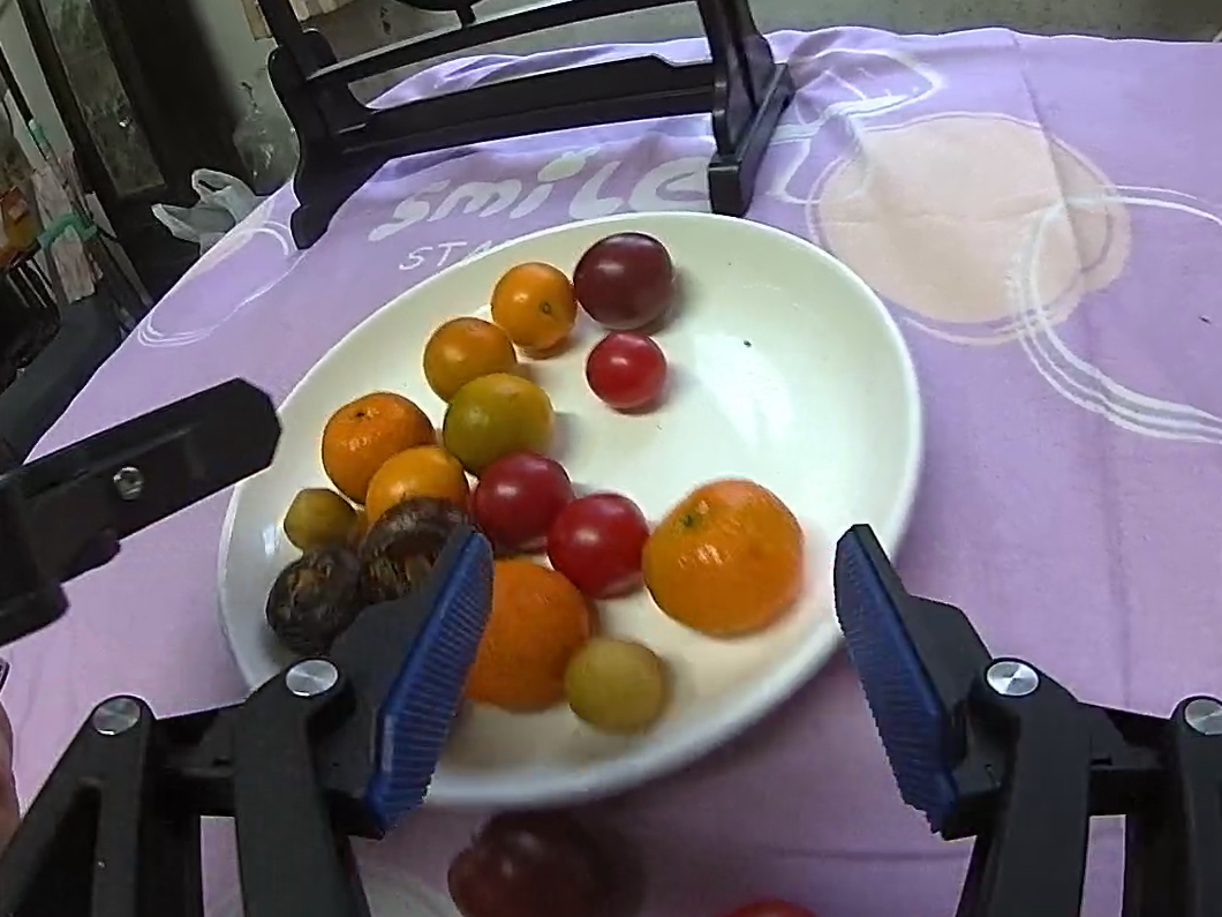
Moving the mandarin horizontally to reach the dark red plum: right or left?
=> left
Is the plate at 778,324 sitting left or right of the dark red plum in the photo?
=> right
Is the width of the mandarin over 2 centimeters? (Y/N)
=> Y
The plate at 778,324 doesn't move, so does the mandarin have to travel farther from the camera or closer to the camera to get to it?
=> farther
Which direction in the image, down or up, should the mandarin be moved toward the dark red plum?
=> down
To land on the plate at 778,324, should the dark red plum move up or down on screen?
=> up
